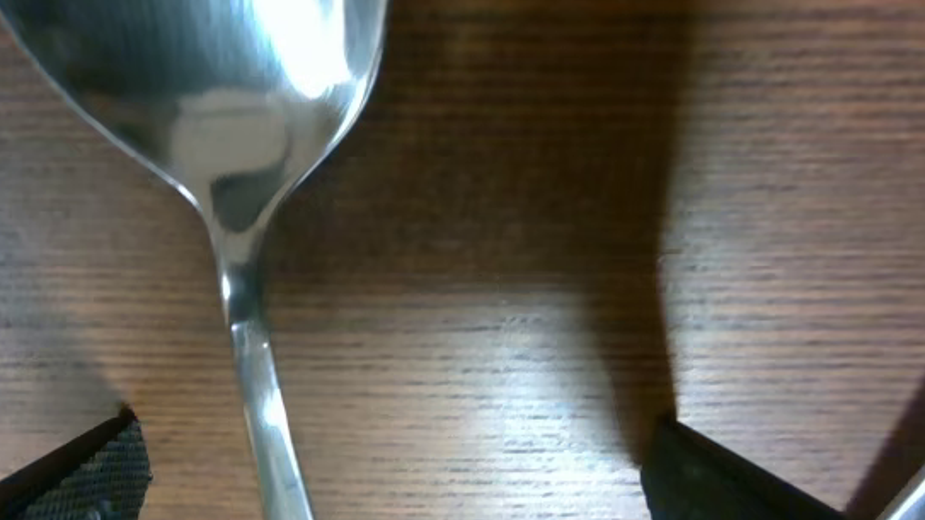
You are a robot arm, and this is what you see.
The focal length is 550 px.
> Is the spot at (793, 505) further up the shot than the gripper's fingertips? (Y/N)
N
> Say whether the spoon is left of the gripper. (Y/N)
Y
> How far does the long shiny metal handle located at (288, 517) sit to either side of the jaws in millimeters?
19 millimetres left
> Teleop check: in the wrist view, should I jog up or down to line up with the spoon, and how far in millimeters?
66 millimetres up
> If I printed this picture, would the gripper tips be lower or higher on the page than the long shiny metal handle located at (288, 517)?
higher
